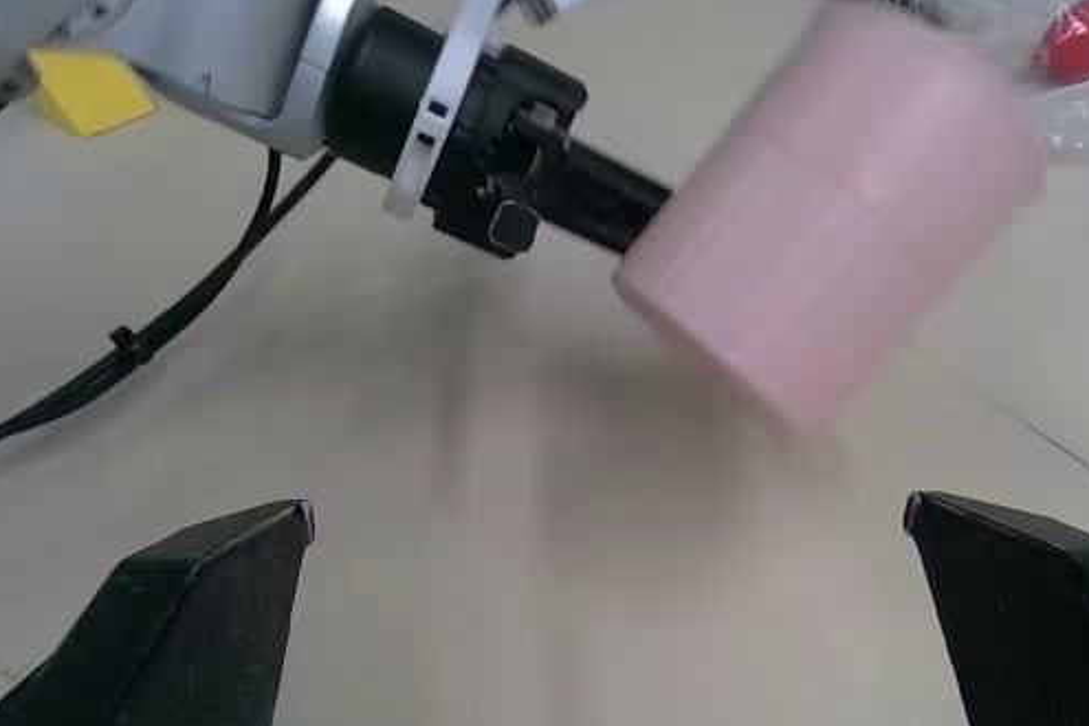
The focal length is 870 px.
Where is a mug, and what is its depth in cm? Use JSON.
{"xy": [830, 214], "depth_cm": 20.8}
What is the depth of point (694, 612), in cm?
27.7
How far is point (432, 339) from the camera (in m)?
0.367
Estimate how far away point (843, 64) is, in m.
0.209
